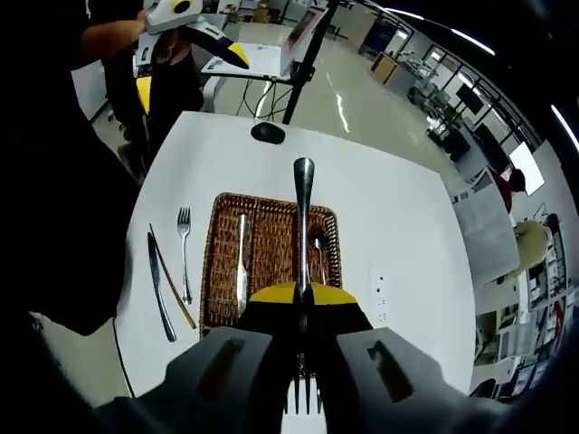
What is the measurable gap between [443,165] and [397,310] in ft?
11.595

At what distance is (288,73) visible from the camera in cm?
48.1

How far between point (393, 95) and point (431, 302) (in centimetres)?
476.4

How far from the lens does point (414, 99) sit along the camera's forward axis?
155.83 inches

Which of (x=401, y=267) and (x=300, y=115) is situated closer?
(x=401, y=267)

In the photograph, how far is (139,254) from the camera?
27.8cm

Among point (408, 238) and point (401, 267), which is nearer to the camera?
point (401, 267)

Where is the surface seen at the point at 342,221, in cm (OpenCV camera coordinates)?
(10.7, 5.1, 47.1)

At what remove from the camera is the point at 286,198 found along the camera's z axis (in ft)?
1.485

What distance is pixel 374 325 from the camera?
353 millimetres

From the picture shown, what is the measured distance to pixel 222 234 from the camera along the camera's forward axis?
360mm

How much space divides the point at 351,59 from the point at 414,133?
3.374 m

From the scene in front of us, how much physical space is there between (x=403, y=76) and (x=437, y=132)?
1602 mm

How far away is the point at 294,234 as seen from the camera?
404mm

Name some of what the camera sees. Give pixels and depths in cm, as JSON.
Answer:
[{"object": "stand pole", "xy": [308, 54], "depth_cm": 53.1}, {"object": "fork", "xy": [303, 212], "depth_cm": 15.2}, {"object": "thin stick", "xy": [171, 284], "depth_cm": 27.8}, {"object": "tray", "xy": [215, 262], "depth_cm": 32.8}]

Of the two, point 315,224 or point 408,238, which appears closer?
point 315,224

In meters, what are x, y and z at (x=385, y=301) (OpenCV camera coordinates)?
(0.213, 0.250, 0.391)

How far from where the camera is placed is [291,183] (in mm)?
479
